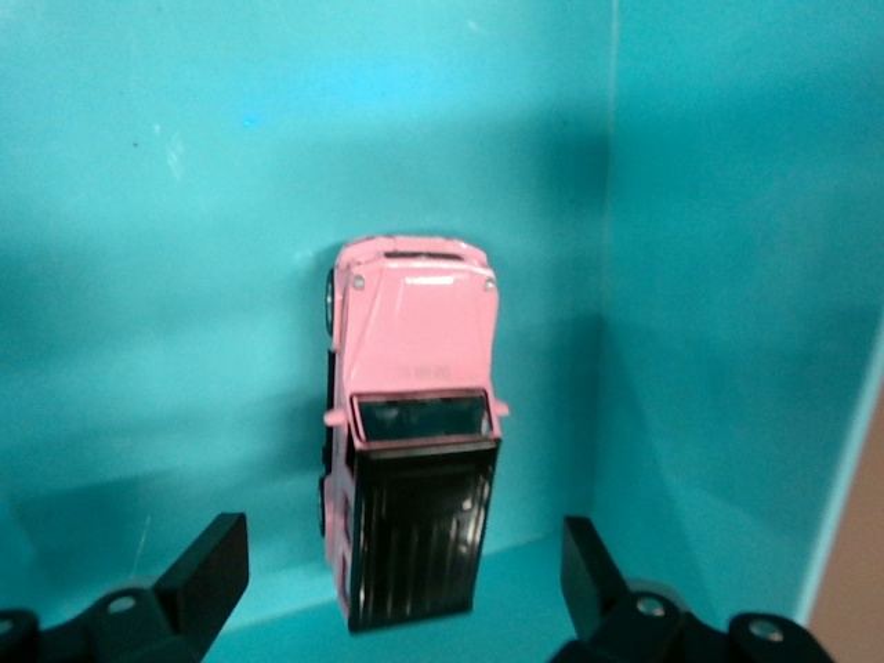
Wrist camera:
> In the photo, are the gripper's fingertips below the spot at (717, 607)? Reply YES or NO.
NO.
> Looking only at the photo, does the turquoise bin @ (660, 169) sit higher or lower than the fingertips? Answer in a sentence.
The turquoise bin @ (660, 169) is higher in the photo.
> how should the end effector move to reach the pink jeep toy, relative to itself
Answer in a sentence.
To land the fingertips on the pink jeep toy, translate the gripper 0.1 cm to the right, 3.1 cm up and 1.1 cm back.
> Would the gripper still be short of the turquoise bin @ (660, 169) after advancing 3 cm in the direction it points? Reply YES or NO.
NO
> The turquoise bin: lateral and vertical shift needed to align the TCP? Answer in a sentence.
The end effector points straight at the turquoise bin after shifting 7.8 cm to the right and 11.0 cm up.
